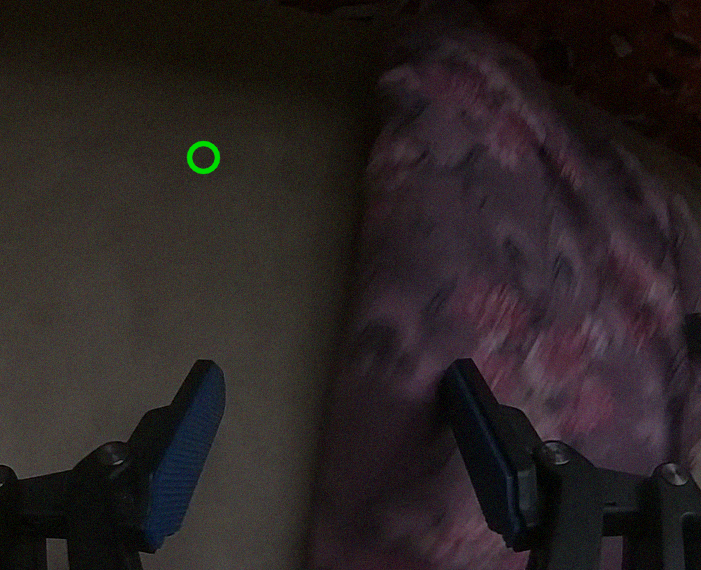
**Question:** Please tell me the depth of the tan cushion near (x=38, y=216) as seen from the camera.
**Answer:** Depth: 14.9 centimetres.

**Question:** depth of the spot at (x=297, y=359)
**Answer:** I'd estimate 16.8 centimetres.

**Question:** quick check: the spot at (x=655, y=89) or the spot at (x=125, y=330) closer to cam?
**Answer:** The spot at (x=125, y=330) is nearer the lens.

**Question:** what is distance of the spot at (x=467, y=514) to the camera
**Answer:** Close to 12.1 centimetres.

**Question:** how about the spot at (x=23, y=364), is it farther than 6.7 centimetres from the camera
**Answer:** yep

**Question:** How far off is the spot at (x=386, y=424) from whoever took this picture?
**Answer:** Depth: 13.1 centimetres.

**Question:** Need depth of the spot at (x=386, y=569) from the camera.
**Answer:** About 11.9 centimetres.

